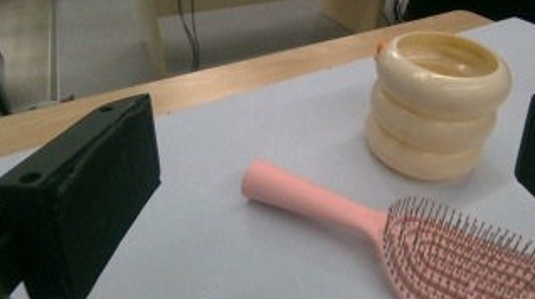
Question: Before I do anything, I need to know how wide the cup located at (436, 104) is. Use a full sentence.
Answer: From the image, the width of the cup located at (436, 104) is estimated at 9.6 cm.

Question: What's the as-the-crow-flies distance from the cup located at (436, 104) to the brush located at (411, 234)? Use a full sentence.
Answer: Between the cup located at (436, 104) and the brush located at (411, 234), the distance is 9.1 cm.

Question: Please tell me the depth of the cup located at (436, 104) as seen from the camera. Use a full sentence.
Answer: The distance from the camera to the cup located at (436, 104) is 26.0 cm.

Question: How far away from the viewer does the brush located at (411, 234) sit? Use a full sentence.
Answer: Along the camera's viewing axis, the brush located at (411, 234) is 23.9 cm out.

